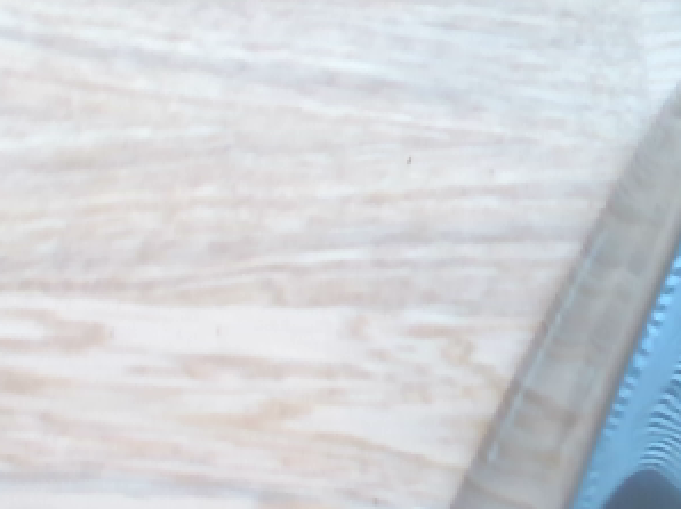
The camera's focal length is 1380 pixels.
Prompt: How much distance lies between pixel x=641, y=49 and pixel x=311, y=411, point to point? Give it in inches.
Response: Somewhere around 6.2 inches.

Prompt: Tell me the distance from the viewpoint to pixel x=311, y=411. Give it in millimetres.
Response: Approximately 370 millimetres.

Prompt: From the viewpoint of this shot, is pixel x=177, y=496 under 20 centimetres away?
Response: nope

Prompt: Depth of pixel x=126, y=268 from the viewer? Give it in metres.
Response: 0.379 metres or so.

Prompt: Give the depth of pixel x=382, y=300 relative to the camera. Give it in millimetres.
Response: Around 388 millimetres.

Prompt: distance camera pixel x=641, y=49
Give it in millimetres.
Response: It's 437 millimetres away.

